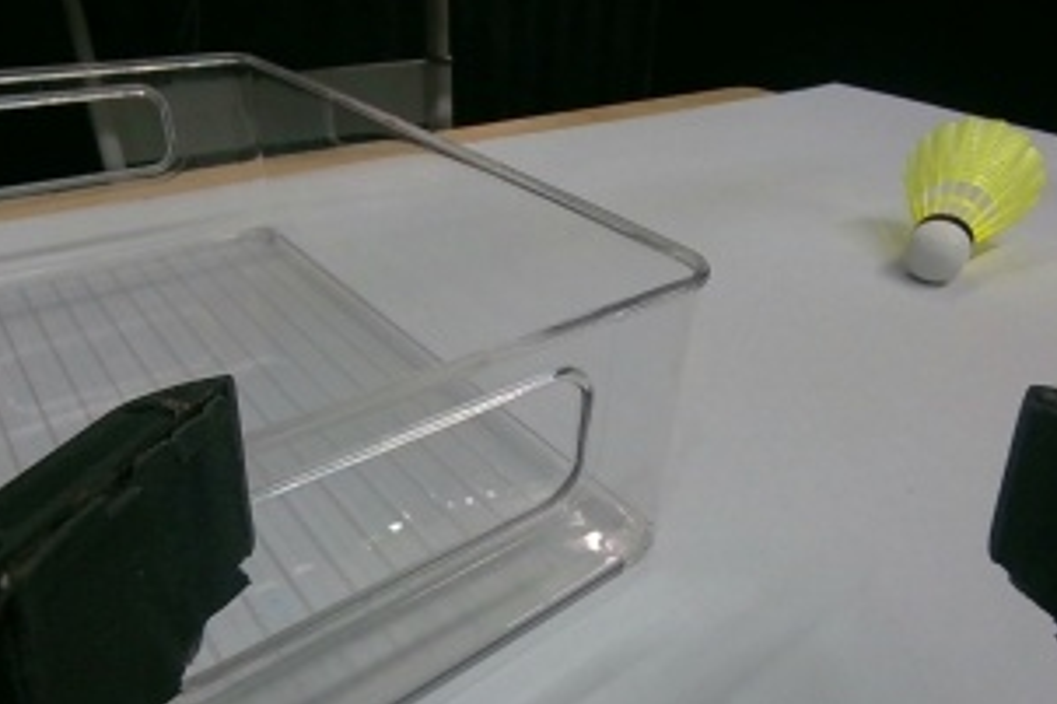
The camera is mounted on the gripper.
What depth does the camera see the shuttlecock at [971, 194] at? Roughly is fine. 0.34m
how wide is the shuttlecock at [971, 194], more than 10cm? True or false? False
